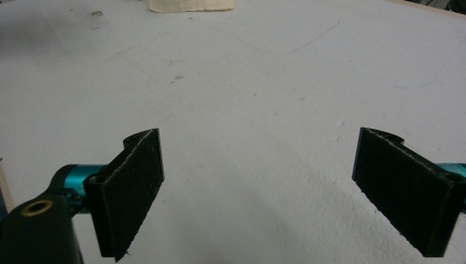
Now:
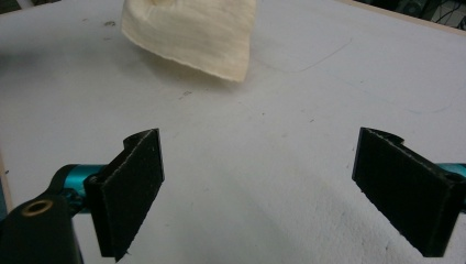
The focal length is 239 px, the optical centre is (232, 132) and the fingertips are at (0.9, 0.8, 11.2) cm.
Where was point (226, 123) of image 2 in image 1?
[219, 104]
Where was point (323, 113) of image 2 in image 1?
[313, 92]
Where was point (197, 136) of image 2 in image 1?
[190, 118]
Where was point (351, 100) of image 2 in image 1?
[339, 79]
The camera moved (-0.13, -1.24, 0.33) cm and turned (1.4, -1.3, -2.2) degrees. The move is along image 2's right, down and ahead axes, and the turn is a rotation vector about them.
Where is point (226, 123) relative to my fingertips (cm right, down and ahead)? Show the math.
In image 1: (219, 104)
Lens distortion: small
Corrected for the turn = (219, 104) rotated by (-1.4, 1.3, 2.2) degrees = (225, 110)
Disparity in y = 110 - 123 = -13 px
Pixels from centre = 110 - 132 = -22 px
Depth = (focal length * move down - pixels from centre * move ahead) / disparity = (239 * (-1.24) - (-22) * 0.33) / (-13) = (-296.36 - (-7.26)) / (-13) = -289.1 / (-13) = 22.2 cm
Right of the camera = (x - centre x) * depth / focal length = (226 - 232) * 22.2 / 239 = -0.6 cm
Down from the camera = (y - centre y) * depth / focal length = (123 - 132) * 22.2 / 239 = -0.8 cm
From the fingertips = (right, down, depth) - fingertips = (-0.6, -0.8, 22.2) - (0.9, 0.8, 11.2) = (-1.5, -1.6, 11.0) cm
Would closing now pinch that exact spot? no
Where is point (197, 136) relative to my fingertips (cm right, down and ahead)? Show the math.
In image 1: (190, 118)
Lens distortion: small
Corrected for the turn = (190, 118) rotated by (-1.4, 1.3, 2.2) degrees = (196, 122)
Disparity in y = 122 - 136 = -14 px
Pixels from centre = 122 - 132 = -10 px
Depth = (focal length * move down - pixels from centre * move ahead) / disparity = (239 * (-1.24) - (-10) * 0.33) / (-14) = (-296.36 - (-3.3)) / (-14) = -293.06 / (-14) = 20.9 cm
Right of the camera = (x - centre x) * depth / focal length = (197 - 232) * 20.9 / 239 = -3.1 cm
Down from the camera = (y - centre y) * depth / focal length = (136 - 132) * 20.9 / 239 = 0.3 cm
From the fingertips = (right, down, depth) - fingertips = (-3.1, 0.3, 20.9) - (0.9, 0.8, 11.2) = (-4.0, -0.5, 9.7) cm
Would closing now pinch that exact spot? no
